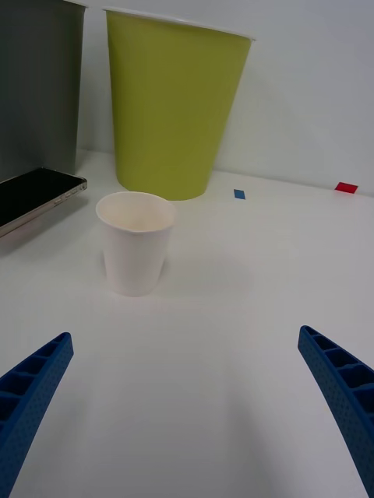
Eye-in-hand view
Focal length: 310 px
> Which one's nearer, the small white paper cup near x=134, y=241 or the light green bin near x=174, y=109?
The small white paper cup
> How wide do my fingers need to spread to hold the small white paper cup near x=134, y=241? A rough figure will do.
~2 inches
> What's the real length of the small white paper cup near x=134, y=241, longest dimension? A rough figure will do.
~4 inches
